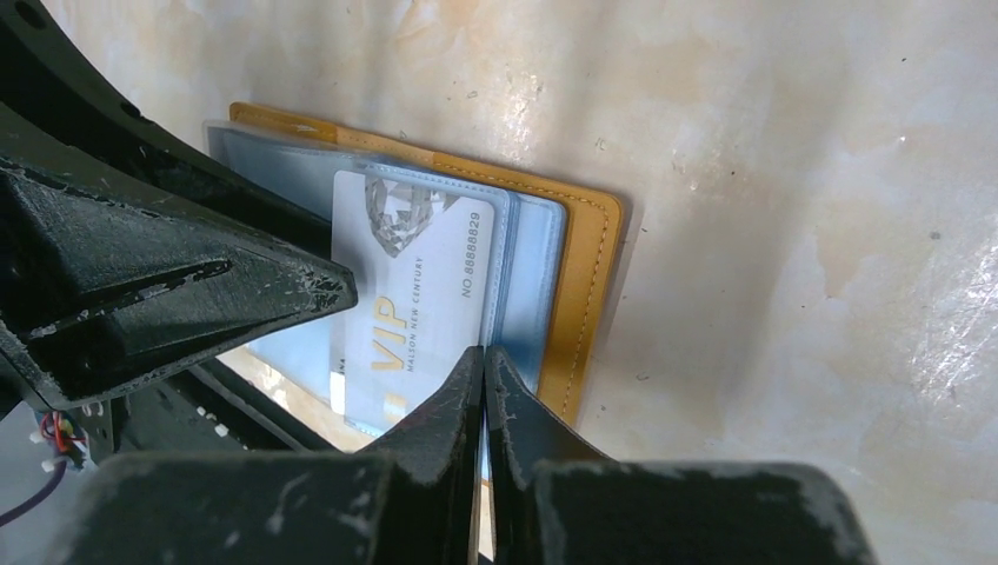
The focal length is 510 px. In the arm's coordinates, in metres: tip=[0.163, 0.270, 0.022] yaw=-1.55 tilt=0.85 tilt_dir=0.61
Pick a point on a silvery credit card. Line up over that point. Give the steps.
Silvery credit card: pixel (410, 230)
Going straight down, the gripper lands at: (504, 346)
Error right in the picture ≈ -0.022 m
Error up in the picture ≈ 0.036 m
Picture right, in the arm's axes = (cos(yaw), sin(yaw)) = (cos(-1.55), sin(-1.55)) = (0.021, -1.000)
Picture up, in the arm's axes = (-sin(yaw), cos(yaw)) = (1.000, 0.021)
Move = error right * picture right + error up * picture up = -0.022 * (0.021, -1.000) + 0.036 * (1.000, 0.021) = (0.036, 0.023) m
New position = tip + move = (0.163, 0.270) + (0.036, 0.023) = (0.199, 0.293) m
Distance to move = sqrt(0.036^2 + 0.023^2) = 0.043 m
Lined up already (within 0.02 m)? 0.043 >= 0.02, so no
